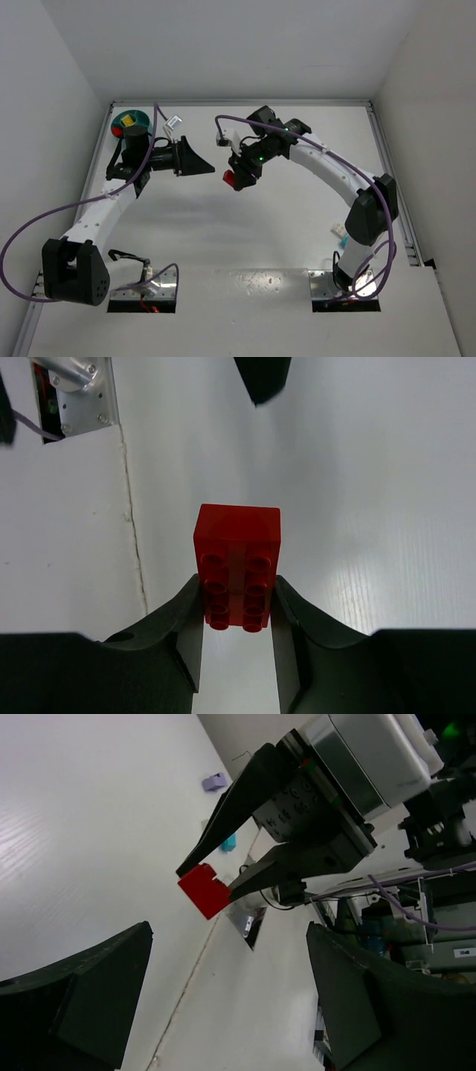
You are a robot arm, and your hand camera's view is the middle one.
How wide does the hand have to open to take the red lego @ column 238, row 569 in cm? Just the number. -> 3.1
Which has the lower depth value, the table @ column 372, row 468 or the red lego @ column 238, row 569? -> red lego
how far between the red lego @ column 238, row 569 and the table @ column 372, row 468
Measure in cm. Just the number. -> 24.9
